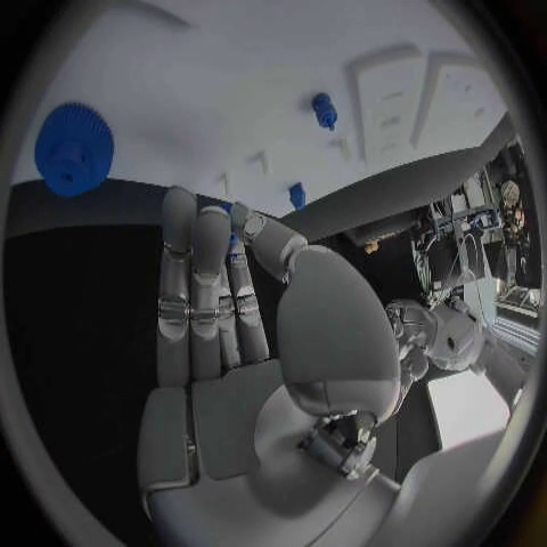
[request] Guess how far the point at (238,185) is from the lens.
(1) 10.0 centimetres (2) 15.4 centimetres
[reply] 2
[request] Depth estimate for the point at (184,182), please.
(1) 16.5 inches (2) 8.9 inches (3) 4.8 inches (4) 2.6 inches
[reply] 3
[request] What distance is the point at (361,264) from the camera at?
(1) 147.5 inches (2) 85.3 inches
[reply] 2
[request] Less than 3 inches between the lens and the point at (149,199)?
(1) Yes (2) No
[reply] 2
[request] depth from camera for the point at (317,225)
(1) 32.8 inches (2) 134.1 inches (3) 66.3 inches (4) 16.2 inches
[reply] 4
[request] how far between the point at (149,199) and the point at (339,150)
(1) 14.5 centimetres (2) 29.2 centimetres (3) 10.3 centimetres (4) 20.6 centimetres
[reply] 4
